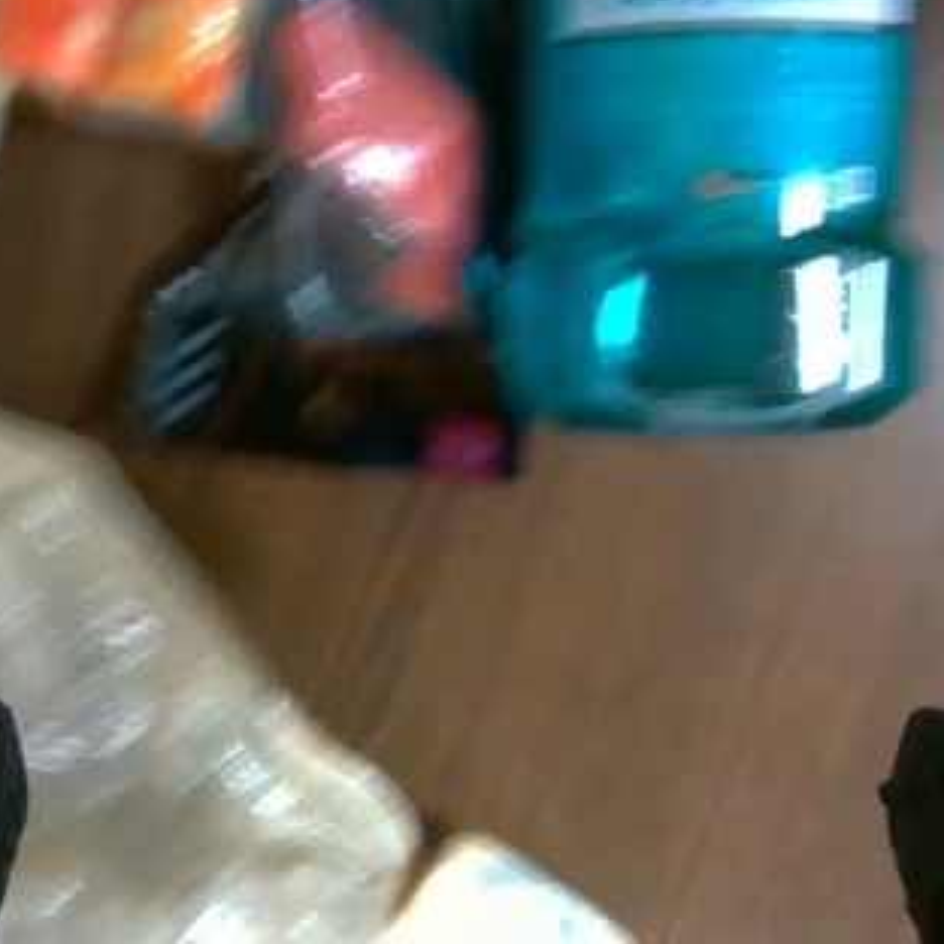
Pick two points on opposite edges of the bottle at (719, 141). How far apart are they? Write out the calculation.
Actual size ≈ 6.9 cm
Edge pixels: (525, 137), (900, 146)
Apparent size = √((900 − 525)² + (146 − 137)²) = 375 px
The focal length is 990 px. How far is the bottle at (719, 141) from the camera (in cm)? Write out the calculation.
Depth = focal length × actual size ÷ apparent size = 990 × 6.9 ÷ 375 = 18.2 cm
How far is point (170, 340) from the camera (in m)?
0.212
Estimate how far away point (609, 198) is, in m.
0.178
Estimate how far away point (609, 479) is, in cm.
21.4
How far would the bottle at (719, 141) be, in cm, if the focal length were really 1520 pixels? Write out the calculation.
Depth = focal length × actual size ÷ apparent size = 1520 × 6.9 ÷ 375 = 28.0 cm
